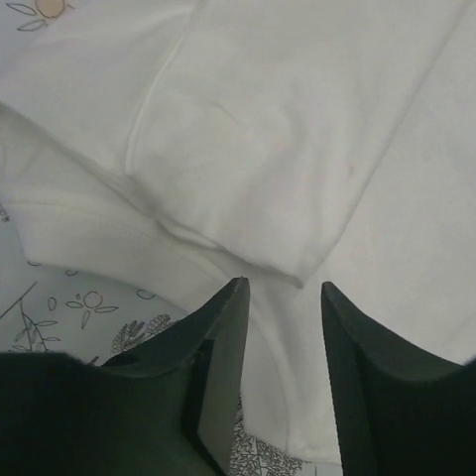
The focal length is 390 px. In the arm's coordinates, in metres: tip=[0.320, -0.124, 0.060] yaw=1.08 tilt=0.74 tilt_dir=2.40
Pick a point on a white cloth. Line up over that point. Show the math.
White cloth: pixel (232, 124)
Spot straight below the gripper: (263, 263)
Error right in the image: about -0.013 m
Error up in the image: about 0.065 m
Image right, in the arm's axes = (cos(yaw), sin(yaw)) = (cos(1.08), sin(1.08)) = (0.471, 0.882)
Image up, in the arm's axes = (-sin(yaw), cos(yaw)) = (-0.882, 0.471)
Move = error right * image right + error up * image up = -0.013 * (0.471, 0.882) + 0.065 * (-0.882, 0.471) = (-0.063, 0.019) m
Goal = tip + move = (0.320, -0.124) + (-0.063, 0.019) = (0.257, -0.105) m
Length of the move = sqrt((-0.063)^2 + 0.019^2) = 0.066 m
Lined up already (within 0.02 m)? 0.066 >= 0.02, so no
